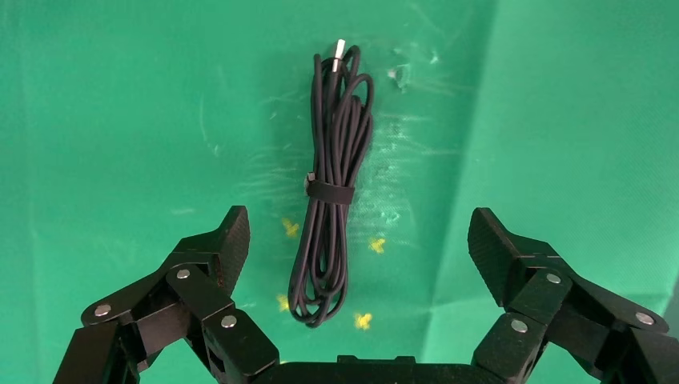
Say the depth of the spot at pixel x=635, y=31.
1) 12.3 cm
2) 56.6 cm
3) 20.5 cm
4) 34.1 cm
3
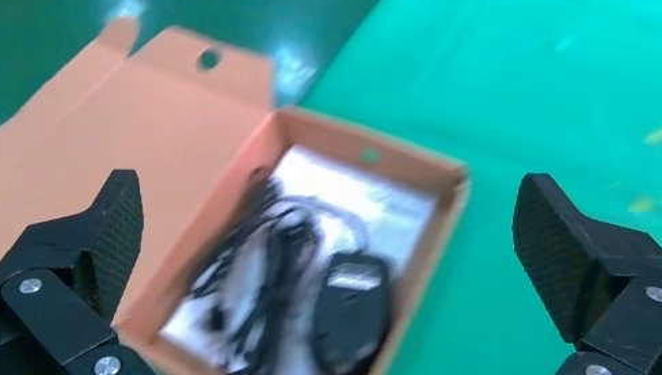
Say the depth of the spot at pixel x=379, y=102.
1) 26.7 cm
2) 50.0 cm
2
